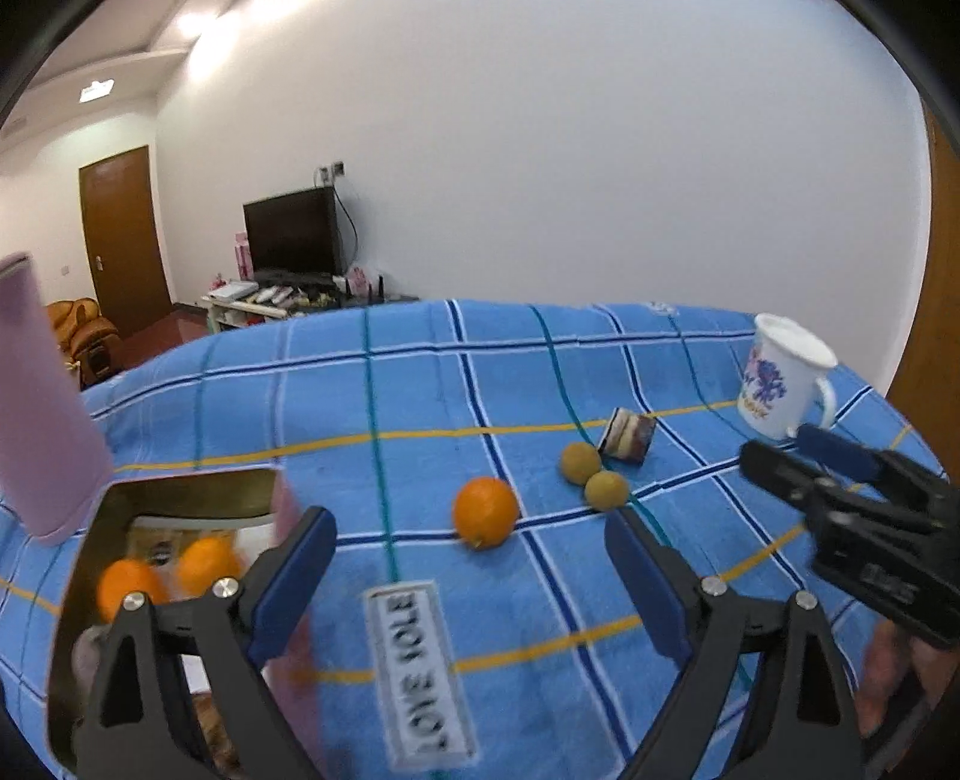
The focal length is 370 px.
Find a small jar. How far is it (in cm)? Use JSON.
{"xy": [627, 435], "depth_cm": 23.2}
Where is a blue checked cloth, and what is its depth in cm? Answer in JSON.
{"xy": [420, 384], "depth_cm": 28.1}
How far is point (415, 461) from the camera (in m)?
0.238
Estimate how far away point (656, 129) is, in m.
0.771
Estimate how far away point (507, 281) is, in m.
1.311
